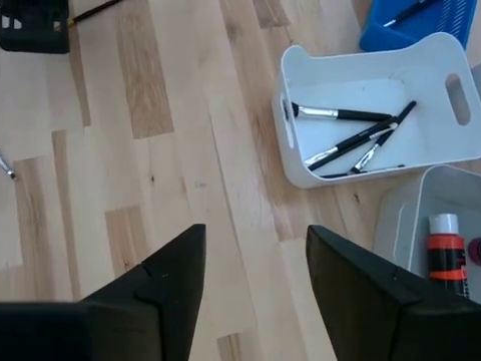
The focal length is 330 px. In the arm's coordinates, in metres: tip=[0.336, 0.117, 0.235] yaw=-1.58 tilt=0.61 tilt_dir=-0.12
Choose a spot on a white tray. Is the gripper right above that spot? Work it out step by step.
White tray: pixel (372, 81)
Where the gripper would land: (219, 255)
Gap right in the picture ≈ 0.189 m
Gap up in the picture ≈ 0.211 m
Picture right, in the arm's axes = (cos(yaw), sin(yaw)) = (cos(-1.58), sin(-1.58)) = (-0.009, -1.000)
Picture up, in the arm's axes = (-sin(yaw), cos(yaw)) = (1.000, -0.009)
Move = gap right × picture right + gap up × picture up = 0.189 × (-0.009, -1.000) + 0.211 × (1.000, -0.009) = (0.209, -0.191) m
New position = tip + move = (0.336, 0.117) + (0.209, -0.191) = (0.545, -0.074) m
Length of the move = √(0.209² + (-0.191)²) = 0.283 m
Lined up (within 0.02 m)? 0.283 ≥ 0.02, so no
